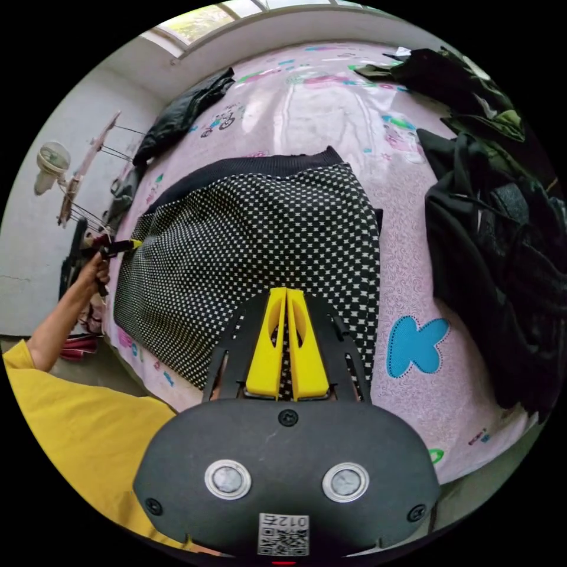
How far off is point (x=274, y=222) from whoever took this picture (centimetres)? 19.7 centimeters
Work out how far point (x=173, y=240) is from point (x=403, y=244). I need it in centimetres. 38.4 centimeters
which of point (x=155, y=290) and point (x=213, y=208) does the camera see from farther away point (x=155, y=290)
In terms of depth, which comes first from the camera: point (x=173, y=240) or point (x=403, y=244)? point (x=403, y=244)
